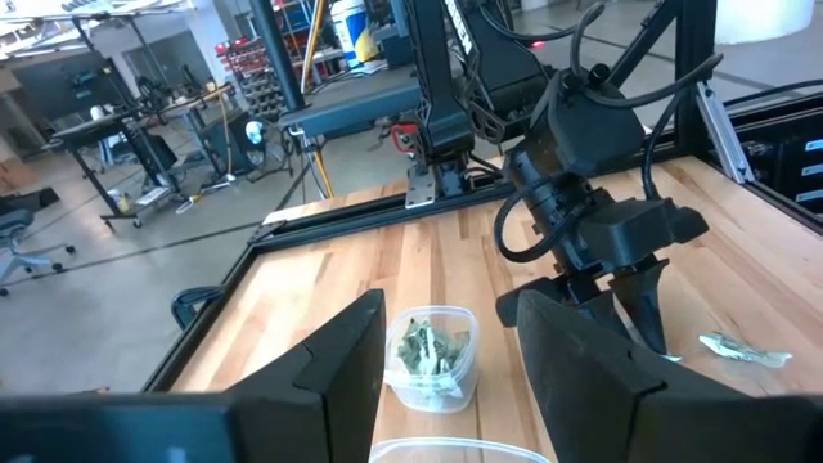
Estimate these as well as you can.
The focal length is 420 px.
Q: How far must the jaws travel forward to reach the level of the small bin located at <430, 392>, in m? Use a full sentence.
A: Along the tool axis, the small bin located at <430, 392> sits beyond the tool tip by 0.170 m.
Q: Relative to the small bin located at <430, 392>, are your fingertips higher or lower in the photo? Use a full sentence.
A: In the photo, the fingertips appear higher than the small bin located at <430, 392>.
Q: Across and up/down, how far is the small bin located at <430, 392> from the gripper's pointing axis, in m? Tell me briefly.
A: Move the gripper 0.001 m right and 0.174 m down.
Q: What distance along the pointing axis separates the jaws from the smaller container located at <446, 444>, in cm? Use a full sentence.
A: Only counting the approach direction, the smaller container located at <446, 444> is forward of the fingertip plane by 15.9 cm.
